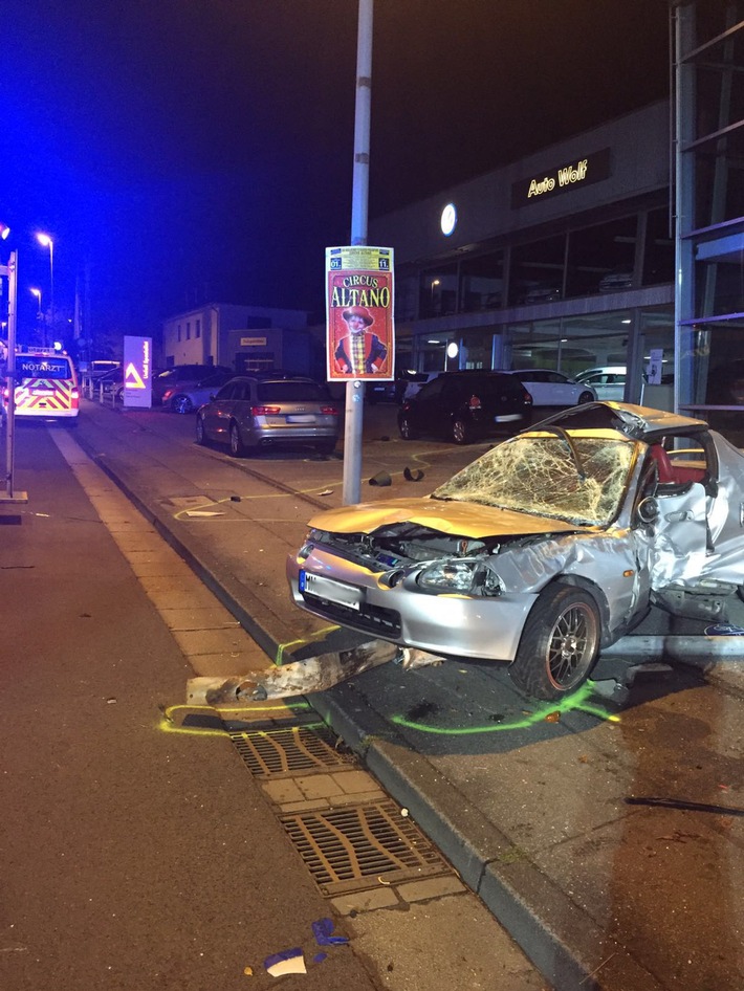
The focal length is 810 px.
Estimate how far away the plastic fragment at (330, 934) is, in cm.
295.1
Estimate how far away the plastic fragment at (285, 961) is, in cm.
277.7
